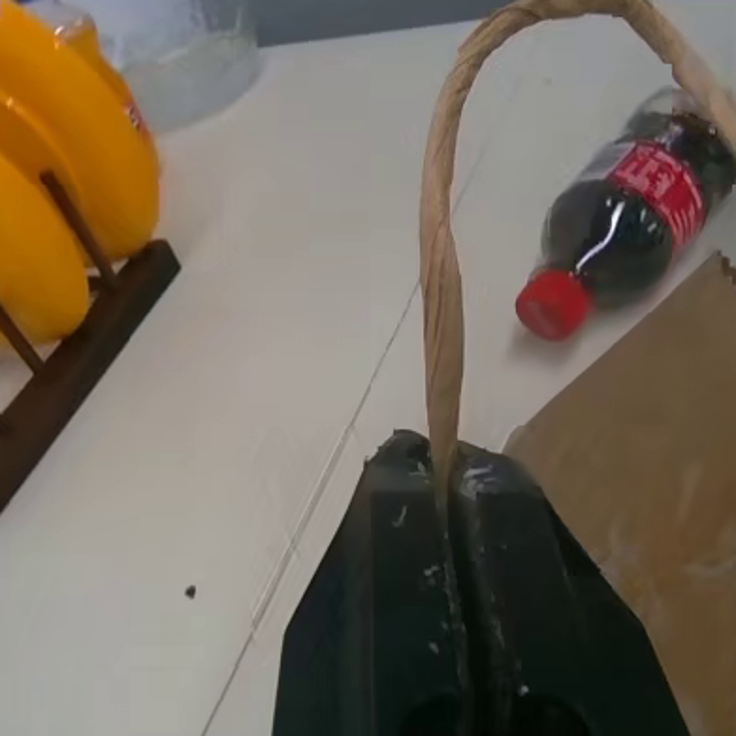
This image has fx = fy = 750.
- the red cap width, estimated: 30 mm.
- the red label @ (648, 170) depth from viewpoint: 320 mm.
